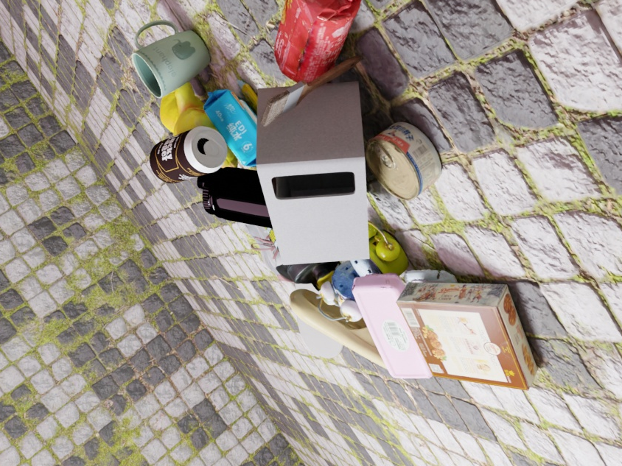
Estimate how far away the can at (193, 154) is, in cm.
104.5
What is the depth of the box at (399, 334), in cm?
96.3
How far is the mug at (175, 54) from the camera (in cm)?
109.9
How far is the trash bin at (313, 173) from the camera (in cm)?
83.3
